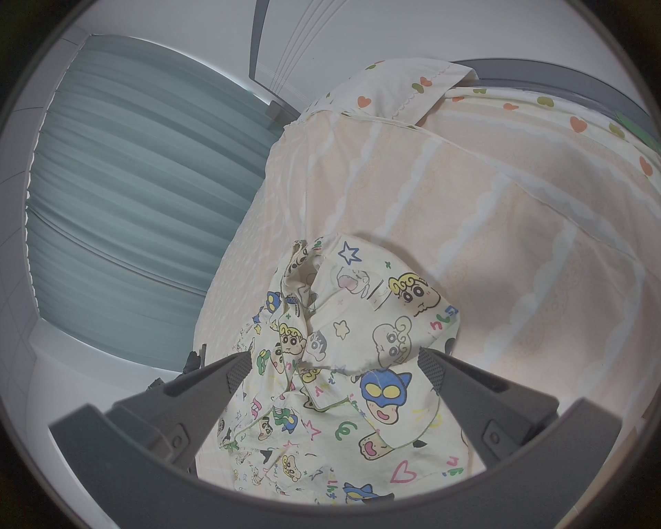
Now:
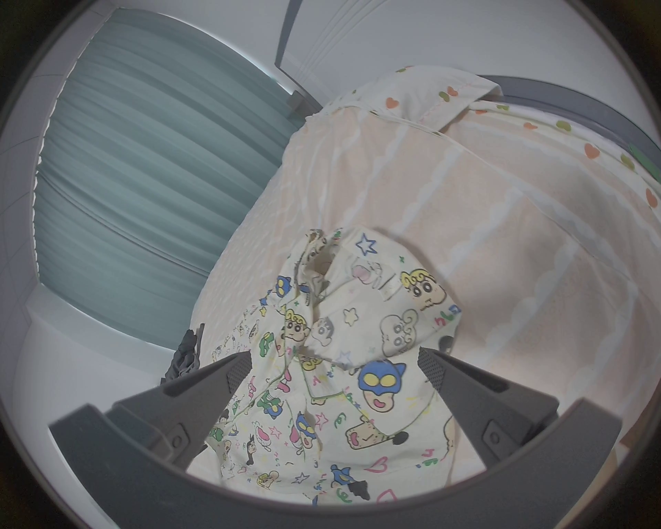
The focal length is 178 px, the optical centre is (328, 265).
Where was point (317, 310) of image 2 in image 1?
[309, 324]
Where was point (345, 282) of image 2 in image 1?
[332, 294]
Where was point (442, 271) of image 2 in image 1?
[432, 274]
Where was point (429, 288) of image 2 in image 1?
[420, 292]
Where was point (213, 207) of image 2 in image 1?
[204, 226]
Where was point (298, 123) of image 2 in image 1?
[279, 133]
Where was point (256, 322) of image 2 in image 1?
[252, 340]
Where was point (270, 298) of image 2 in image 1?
[262, 315]
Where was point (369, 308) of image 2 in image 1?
[359, 319]
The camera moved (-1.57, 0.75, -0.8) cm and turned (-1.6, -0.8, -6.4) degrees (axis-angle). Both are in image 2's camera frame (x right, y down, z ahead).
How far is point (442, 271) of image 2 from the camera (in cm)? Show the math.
Match in image 1: (432, 274)
Lens distortion: too large to triangulate
Estimated depth ≈ 15.3 cm
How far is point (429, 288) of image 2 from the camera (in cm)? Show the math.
Match in image 1: (420, 292)
Lens distortion: too large to triangulate
Estimated depth ≈ 14.8 cm
